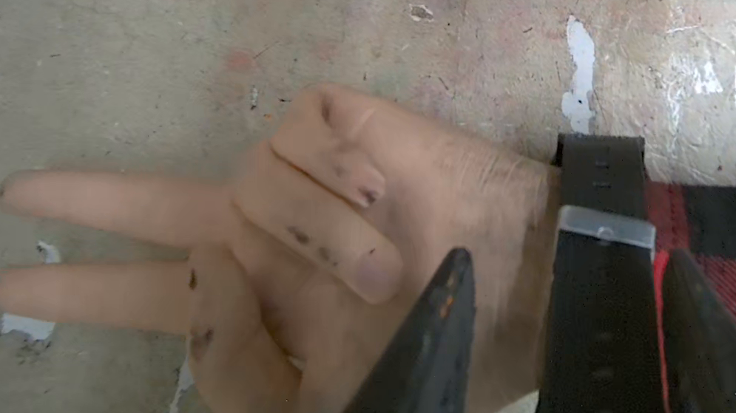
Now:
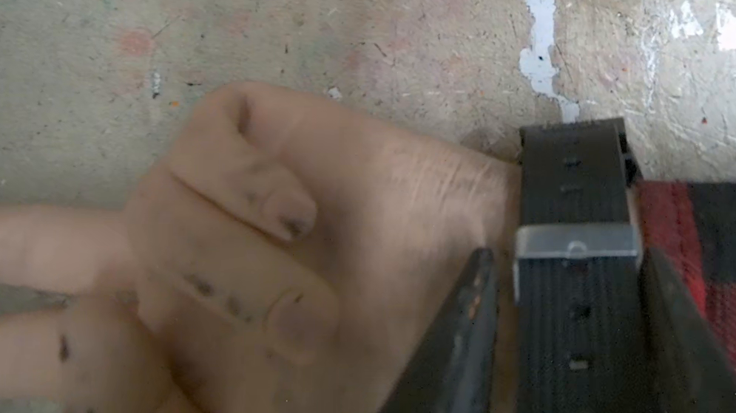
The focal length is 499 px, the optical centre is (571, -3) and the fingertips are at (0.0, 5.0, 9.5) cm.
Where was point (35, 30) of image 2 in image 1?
[158, 44]
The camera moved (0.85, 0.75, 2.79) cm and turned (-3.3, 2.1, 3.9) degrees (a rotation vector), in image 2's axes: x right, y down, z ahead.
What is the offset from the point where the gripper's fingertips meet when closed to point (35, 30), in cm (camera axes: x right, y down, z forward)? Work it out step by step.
Same point in image 1: (158, 44)
Lens distortion: small
With the camera's turn undone = (158, 44) rotated by (3.3, -2.1, -3.9) degrees = (132, 45)
Shift in x = 132 - 35 = 97 px
Pixels from centre = 132 - 571 = -439 px
Depth = (focal length * move right - pixels from centre * move ahead) / shift = (499 * 0.85 - (-439) * 2.79) / 97 = (424.15 - (-1224.81)) / 97 = 1648.96 / 97 = 17.0 cm
Right of the camera = (x - centre x) * depth / focal length = (35 - 571) * 17.0 / 499 = -18.3 cm
Down from the camera = (y - centre y) * depth / focal length = (30 - (-3)) * 17.0 / 499 = 1.1 cm
Offset = (right, down, depth) - fingertips = (-18.3, 1.1, 17.0) - (0.0, 5.0, 9.5) = (-18.3, -3.9, 7.5) cm
Would closing now pinch that exact spot? no
